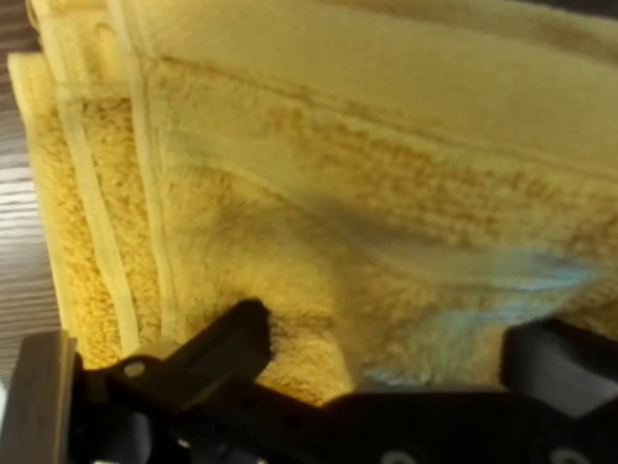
Camera-to-towel seen at <280, 194> range? In millimeters, please. Just the number. -> 123
Where along the depth axis is pixel <327, 93>, counting from the camera? In millimeters, please. Just the number. -> 112
How distant is pixel <154, 392> from pixel <430, 56>? In millimeters, please. Just the number. -> 93
how far away is pixel <159, 25> from the camera in this shot
In millimeters, please. Just the number. -> 109
